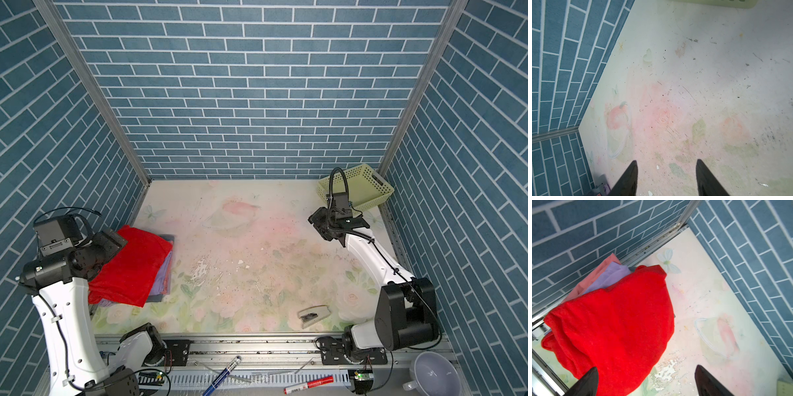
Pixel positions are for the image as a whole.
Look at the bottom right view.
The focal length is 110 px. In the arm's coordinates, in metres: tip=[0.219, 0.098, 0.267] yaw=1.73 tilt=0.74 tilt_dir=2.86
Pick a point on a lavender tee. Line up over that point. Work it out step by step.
Lavender tee: at (610, 276)
Spot straight below the gripper: (622, 340)
Error right in the picture ≈ -0.031 m
Error up in the picture ≈ 0.130 m
Picture right, in the arm's axes = (cos(yaw), sin(yaw)) = (cos(1.73), sin(1.73)) = (-0.159, 0.987)
Picture up, in the arm's axes = (-sin(yaw), cos(yaw)) = (-0.987, -0.159)
Move = error right * picture right + error up * picture up = -0.031 * (-0.159, 0.987) + 0.130 * (-0.987, -0.159) = (-0.123, -0.051) m
New position = tip + move = (0.219, 0.098) + (-0.123, -0.051) = (0.096, 0.047) m
Length of the move = sqrt((-0.123)^2 + (-0.051)^2) = 0.133 m
Lined up before the move (within 0.02 m)? 0.133 >= 0.02, so no
